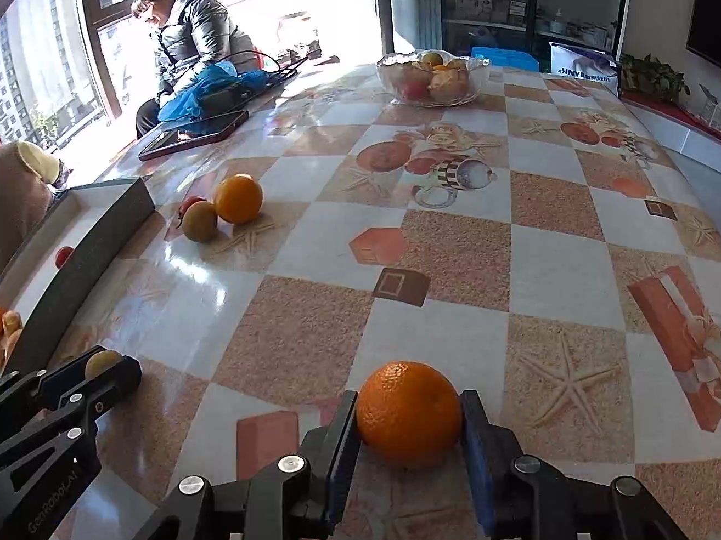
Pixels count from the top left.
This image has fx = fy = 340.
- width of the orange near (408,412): 3.4 cm
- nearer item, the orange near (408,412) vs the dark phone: the orange
